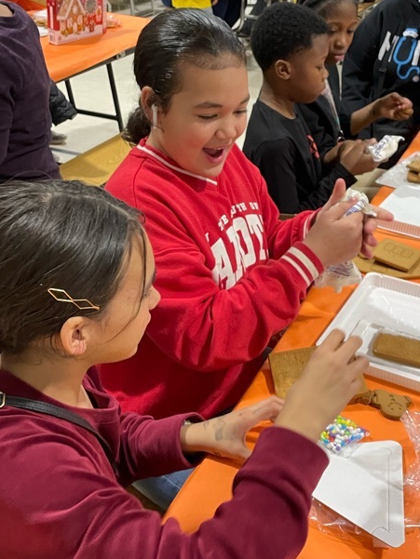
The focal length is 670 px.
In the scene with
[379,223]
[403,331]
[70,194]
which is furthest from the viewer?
[379,223]

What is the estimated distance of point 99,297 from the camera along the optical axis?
837mm

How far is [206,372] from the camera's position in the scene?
143cm

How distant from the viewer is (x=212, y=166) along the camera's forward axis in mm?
1429

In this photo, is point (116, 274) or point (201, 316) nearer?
point (116, 274)

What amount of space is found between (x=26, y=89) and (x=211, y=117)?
1289 mm

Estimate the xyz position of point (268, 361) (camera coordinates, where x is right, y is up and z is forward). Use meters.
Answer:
(0.12, -0.16, 1.31)

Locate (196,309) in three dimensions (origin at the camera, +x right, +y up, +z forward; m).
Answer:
(-0.03, -0.06, 1.27)

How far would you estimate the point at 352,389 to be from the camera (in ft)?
3.01

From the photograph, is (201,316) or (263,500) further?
(201,316)

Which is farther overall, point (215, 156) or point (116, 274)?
point (215, 156)

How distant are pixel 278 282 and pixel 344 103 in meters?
2.05

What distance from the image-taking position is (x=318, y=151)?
7.63ft

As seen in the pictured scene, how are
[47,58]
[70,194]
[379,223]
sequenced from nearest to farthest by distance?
[70,194] → [379,223] → [47,58]

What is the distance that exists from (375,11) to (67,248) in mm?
2725

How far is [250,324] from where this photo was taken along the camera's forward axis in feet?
4.28

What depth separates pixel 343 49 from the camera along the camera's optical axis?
253 cm

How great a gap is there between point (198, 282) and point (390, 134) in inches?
79.4

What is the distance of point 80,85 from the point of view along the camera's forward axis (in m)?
6.06

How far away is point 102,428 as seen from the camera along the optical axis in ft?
3.42

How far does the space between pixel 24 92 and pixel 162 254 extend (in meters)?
1.42

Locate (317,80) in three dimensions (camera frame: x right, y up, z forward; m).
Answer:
(0.33, 0.61, 2.03)

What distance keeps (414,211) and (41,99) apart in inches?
57.3
